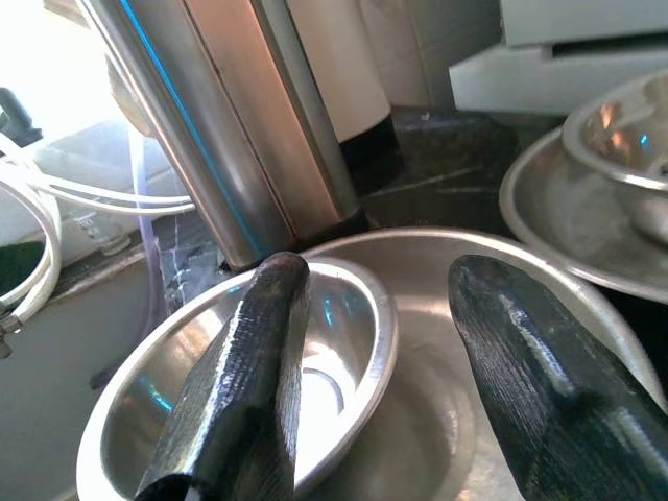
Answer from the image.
Relative to the camera, is the point at 475,314 nearer than the small steel bowl near 157,406?
a: Yes b: No
a
Which is at a greater distance from the camera, the point at 424,162 or the point at 320,294?
a: the point at 424,162 b: the point at 320,294
a
Depth reading at the point at 506,81?
a: 72.7cm b: 186.9cm c: 45.3cm d: 116.6cm
c
Which object lies further away from the lens, the point at 415,288 or the point at 545,486?
a: the point at 415,288 b: the point at 545,486
a
